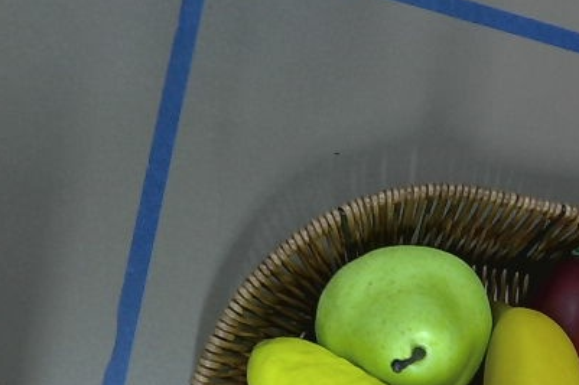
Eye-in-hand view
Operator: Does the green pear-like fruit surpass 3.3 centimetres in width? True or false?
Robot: true
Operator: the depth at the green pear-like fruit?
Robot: It's roughly 25.8 centimetres from the lens.
